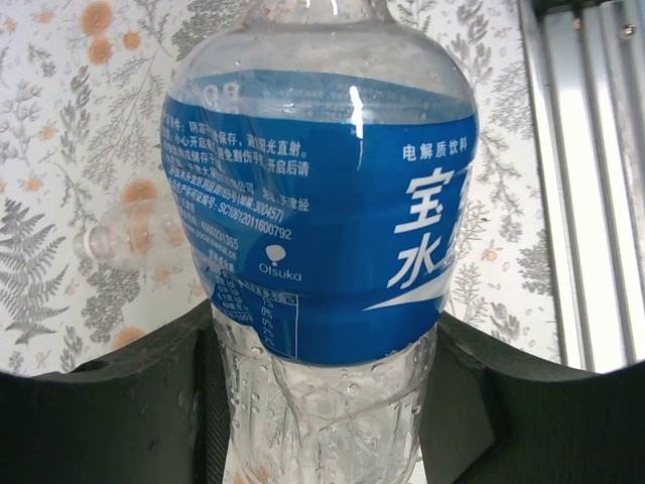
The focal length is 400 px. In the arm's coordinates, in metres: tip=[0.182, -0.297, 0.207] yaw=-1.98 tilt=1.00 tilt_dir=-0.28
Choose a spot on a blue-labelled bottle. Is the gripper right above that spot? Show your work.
Blue-labelled bottle: pixel (323, 202)
Spot straight below the gripper: (322, 292)
Gap right in the picture ≈ 0.020 m
Gap up in the picture ≈ 0.014 m
Picture right, in the arm's axes = (cos(yaw), sin(yaw)) = (cos(-1.98), sin(-1.98)) = (-0.398, -0.917)
Picture up, in the arm's axes = (-sin(yaw), cos(yaw)) = (0.917, -0.398)
Move = gap right × picture right + gap up × picture up = 0.020 × (-0.398, -0.917) + 0.014 × (0.917, -0.398) = (0.005, -0.024) m
Goal = tip + move = (0.182, -0.297) + (0.005, -0.024) = (0.187, -0.321) m
Length of the move = √(0.005² + (-0.024)²) = 0.025 m
Lined up (within 0.02 m)? 0.025 ≥ 0.02, so no
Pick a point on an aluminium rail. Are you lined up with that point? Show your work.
Aluminium rail: pixel (585, 182)
Spot straight below the gripper: (322, 292)
Gap right in the picture ≈ 0.176 m
Gap up in the picture ≈ 0.088 m
Picture right, in the arm's axes = (cos(yaw), sin(yaw)) = (cos(-1.98), sin(-1.98)) = (-0.398, -0.917)
Picture up, in the arm's axes = (-sin(yaw), cos(yaw)) = (0.917, -0.398)
Move = gap right × picture right + gap up × picture up = 0.176 × (-0.398, -0.917) + 0.088 × (0.917, -0.398) = (0.011, -0.196) m
Goal = tip + move = (0.182, -0.297) + (0.011, -0.196) = (0.193, -0.493) m
Length of the move = √(0.011² + (-0.196)²) = 0.196 m
Lined up (within 0.02 m)? 0.196 ≥ 0.02, so no
